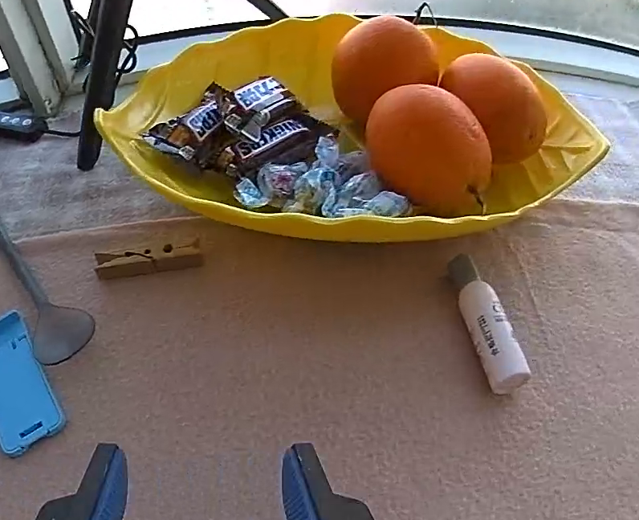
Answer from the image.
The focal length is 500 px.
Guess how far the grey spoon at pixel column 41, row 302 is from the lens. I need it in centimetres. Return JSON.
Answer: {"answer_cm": 23.9}
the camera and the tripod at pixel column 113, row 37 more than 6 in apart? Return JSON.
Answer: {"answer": true}
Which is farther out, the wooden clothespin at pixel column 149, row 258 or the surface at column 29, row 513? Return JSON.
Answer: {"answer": "wooden clothespin at pixel column 149, row 258"}
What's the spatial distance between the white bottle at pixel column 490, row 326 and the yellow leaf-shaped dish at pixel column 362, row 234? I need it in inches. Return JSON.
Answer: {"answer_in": 3.0}
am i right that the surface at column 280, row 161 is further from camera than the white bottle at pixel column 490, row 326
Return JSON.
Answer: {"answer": true}
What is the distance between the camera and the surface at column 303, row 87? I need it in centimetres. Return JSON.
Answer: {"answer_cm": 35.7}
